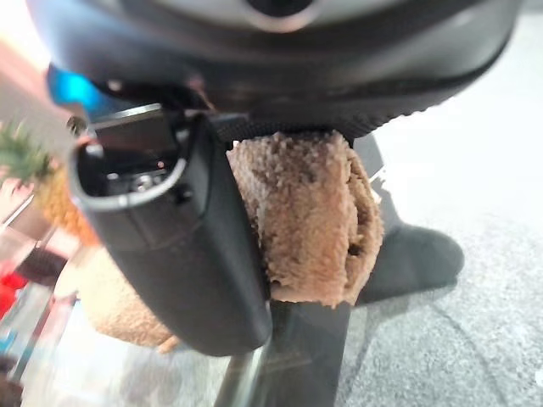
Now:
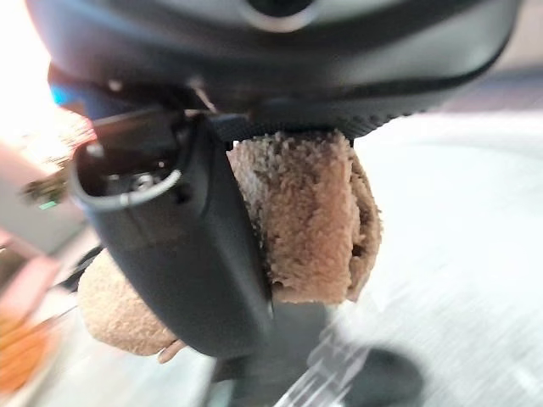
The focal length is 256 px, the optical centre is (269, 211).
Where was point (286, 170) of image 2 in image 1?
moved
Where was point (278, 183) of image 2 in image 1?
moved
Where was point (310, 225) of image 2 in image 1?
moved
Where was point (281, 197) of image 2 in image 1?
moved
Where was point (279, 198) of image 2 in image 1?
moved
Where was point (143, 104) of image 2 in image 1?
on the gripper
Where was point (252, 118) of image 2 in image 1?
on the gripper
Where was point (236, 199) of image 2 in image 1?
on the gripper
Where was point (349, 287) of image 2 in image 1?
on the gripper
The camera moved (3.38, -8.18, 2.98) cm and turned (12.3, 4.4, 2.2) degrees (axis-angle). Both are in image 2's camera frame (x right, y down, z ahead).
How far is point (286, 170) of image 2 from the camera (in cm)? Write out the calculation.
Same point in image 1: it moved, so can't triangulate
Depth by eye: about 7.8 cm
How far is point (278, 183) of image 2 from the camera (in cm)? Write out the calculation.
Same point in image 1: it moved, so can't triangulate
Depth by eye: about 8.1 cm
